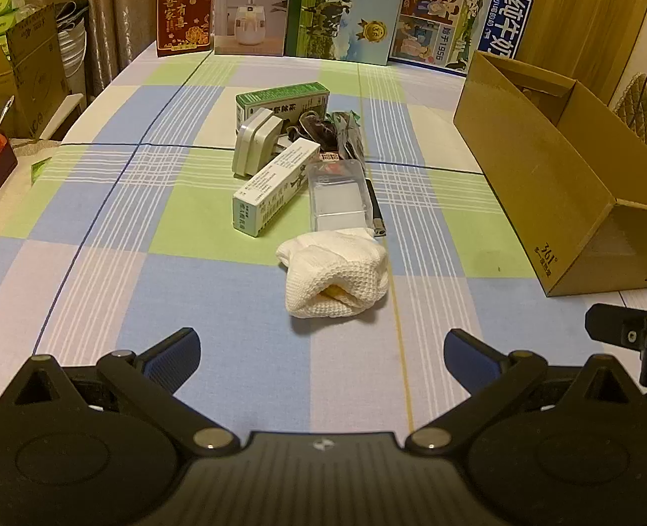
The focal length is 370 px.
Of the surface at (165, 170) and the surface at (500, 415), the camera is closer to the surface at (500, 415).
Ranking the surface at (596, 96) and the surface at (459, 428) by depth, the farther comes out as the surface at (596, 96).
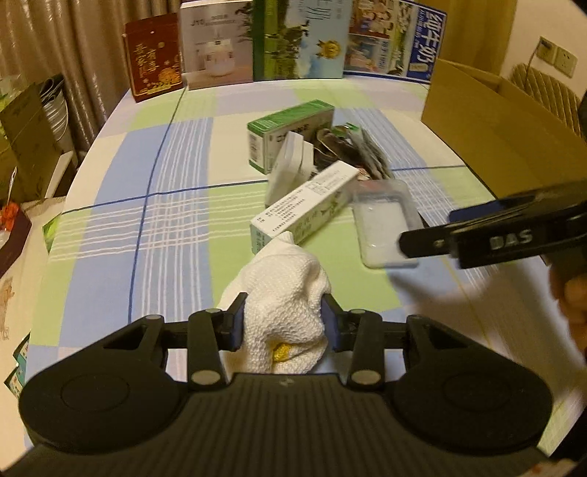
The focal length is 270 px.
Of the surface at (241, 458) and the surface at (186, 123), the camera is closer to the surface at (241, 458).
Ranking the surface at (260, 270) and the surface at (113, 179) by depth, the farther comes out as the surface at (113, 179).
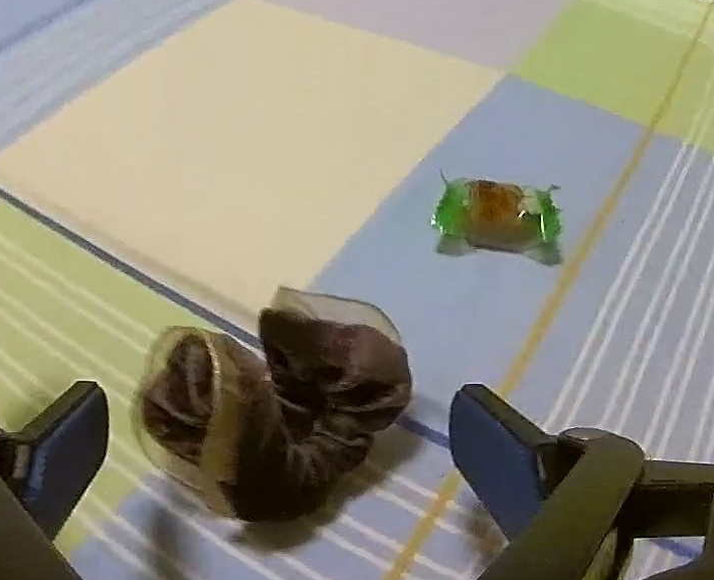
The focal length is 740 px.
Of the surface at (575, 245) and the surface at (106, 373), the camera is closer to the surface at (106, 373).
Ranking the surface at (435, 295) and the surface at (605, 477) by depth, the farther comes out as the surface at (435, 295).
